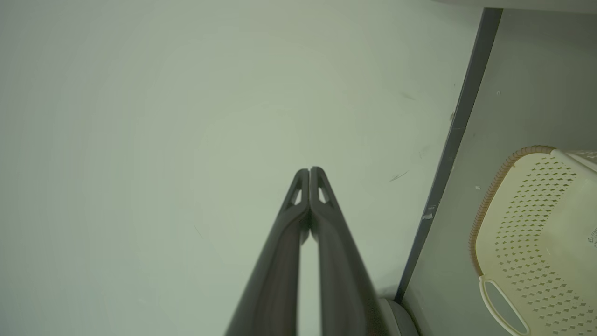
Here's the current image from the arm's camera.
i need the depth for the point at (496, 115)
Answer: 0.509 meters
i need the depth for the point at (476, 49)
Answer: 0.499 meters
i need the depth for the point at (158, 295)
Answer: 0.707 meters
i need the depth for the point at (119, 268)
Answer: 0.625 meters
